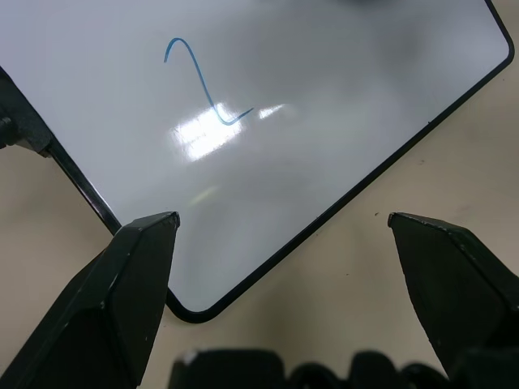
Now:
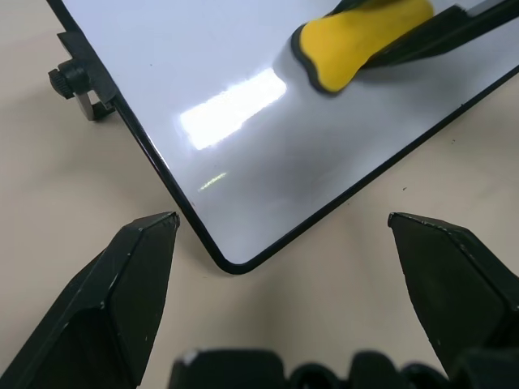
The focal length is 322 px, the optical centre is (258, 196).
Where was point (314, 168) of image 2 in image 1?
[275, 203]
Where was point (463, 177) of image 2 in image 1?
[434, 199]
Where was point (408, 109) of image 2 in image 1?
[373, 130]
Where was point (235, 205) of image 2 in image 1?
[190, 250]
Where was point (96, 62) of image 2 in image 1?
[26, 109]
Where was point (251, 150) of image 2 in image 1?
[205, 189]
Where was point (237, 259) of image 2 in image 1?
[197, 308]
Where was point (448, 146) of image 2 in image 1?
[417, 166]
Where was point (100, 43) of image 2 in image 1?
[32, 87]
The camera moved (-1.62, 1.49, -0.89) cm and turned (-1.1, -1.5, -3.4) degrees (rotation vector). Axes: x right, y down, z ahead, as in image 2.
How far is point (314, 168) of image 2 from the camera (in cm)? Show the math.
Match in image 1: (275, 203)
Lens distortion: small
With the camera's turn undone = (275, 203) rotated by (1.1, 1.5, 3.4) degrees = (283, 198)
Shift in x = 283 - 314 = -31 px
Pixels from centre = 283 - 258 = 25 px
Depth = (focal length × move right - pixels from centre × move ahead) / shift = (322 × (-1.62) - 25 × (-0.89)) / (-31) = (-521.64 - (-22.25)) / (-31) = -499.39 / (-31) = 16.1 cm
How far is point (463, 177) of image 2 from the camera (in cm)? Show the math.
Match in image 1: (434, 199)
Lens distortion: small
With the camera's turn undone = (434, 199) rotated by (1.1, 1.5, 3.4) degrees = (445, 204)
Shift in y = 204 - 177 = 27 px
Pixels from centre = 204 - 196 = 8 px
Depth = (focal length × move down - pixels from centre × move ahead) / shift = (322 × 1.49 - 8 × (-0.89)) / 27 = (479.78 - (-7.12)) / 27 = 486.9 / 27 = 18.0 cm
